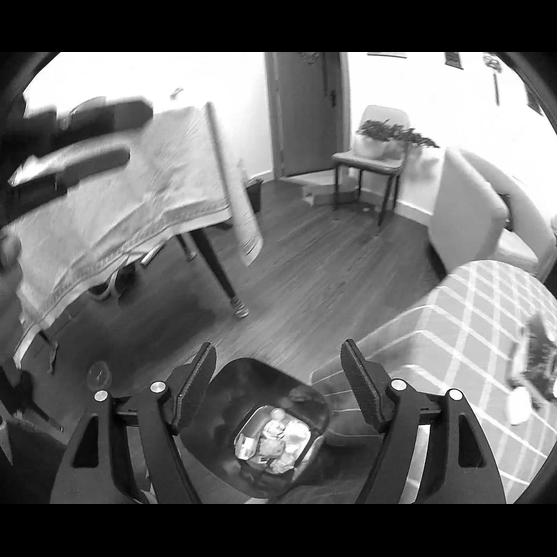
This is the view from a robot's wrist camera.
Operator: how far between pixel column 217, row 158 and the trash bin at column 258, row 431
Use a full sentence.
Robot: From pixel column 217, row 158 to the trash bin at column 258, row 431 it is 69.0 centimetres.
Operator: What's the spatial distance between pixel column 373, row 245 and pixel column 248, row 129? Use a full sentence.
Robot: In the real scene, pixel column 373, row 245 and pixel column 248, row 129 are separated by 155.8 centimetres, point to point.
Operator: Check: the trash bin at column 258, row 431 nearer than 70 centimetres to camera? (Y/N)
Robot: Y
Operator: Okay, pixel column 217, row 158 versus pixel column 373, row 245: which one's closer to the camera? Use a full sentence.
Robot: Measured from the camera, the closer of pixel column 217, row 158 and pixel column 373, row 245 is pixel column 217, row 158.
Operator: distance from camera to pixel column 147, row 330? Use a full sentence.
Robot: Pixel column 147, row 330 has a depth from the camera of 78.2 centimetres.
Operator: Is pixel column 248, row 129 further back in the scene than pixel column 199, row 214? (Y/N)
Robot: Y
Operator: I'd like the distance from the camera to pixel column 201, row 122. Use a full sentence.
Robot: The distance from the camera to pixel column 201, row 122 comes out to 31.4 centimetres.
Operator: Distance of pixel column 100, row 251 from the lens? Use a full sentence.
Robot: The distance between the lens and pixel column 100, row 251 is 30.2 centimetres.
